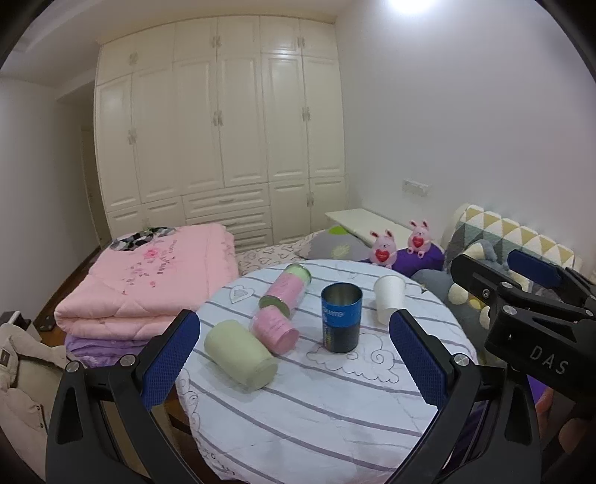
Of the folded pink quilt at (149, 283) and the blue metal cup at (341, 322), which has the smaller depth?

The blue metal cup

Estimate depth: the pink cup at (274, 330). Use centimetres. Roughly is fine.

35 centimetres

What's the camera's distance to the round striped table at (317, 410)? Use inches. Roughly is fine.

10 inches

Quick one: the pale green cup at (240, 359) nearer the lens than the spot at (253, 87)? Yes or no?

Yes

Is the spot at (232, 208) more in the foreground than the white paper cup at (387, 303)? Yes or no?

No

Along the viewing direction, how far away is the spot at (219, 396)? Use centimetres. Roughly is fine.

28 centimetres

